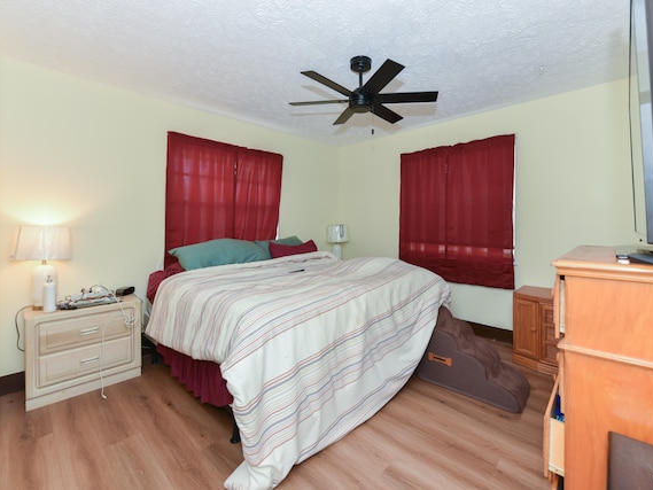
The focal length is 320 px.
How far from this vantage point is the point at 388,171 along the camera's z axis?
4.21 m

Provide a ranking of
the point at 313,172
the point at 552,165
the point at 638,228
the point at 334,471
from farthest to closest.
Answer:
the point at 313,172, the point at 552,165, the point at 334,471, the point at 638,228

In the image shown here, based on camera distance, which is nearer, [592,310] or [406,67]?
[592,310]

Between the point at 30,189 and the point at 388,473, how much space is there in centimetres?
305

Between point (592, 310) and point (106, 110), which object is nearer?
point (592, 310)

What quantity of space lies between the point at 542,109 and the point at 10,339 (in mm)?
4826

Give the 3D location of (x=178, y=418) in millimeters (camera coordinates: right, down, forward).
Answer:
(-938, 1099, 2023)

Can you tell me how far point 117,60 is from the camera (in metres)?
2.33

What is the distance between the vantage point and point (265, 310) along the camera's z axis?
1.68 m

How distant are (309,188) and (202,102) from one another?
1.74m

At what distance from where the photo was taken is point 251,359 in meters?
1.49

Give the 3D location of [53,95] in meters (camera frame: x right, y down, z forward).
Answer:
(-2.11, -1.15, 2.47)

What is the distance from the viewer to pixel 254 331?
1566 millimetres

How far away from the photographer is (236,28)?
76.6 inches

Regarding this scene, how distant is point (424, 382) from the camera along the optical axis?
2.48m

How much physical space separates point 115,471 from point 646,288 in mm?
2270

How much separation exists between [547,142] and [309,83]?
7.54 feet

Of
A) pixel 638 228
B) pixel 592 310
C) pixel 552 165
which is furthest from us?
pixel 552 165

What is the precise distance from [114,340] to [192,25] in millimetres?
2257

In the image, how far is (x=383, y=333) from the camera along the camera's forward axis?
218cm

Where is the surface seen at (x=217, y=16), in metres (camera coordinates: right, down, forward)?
(-0.63, -1.32, 1.84)

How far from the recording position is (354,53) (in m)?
2.20
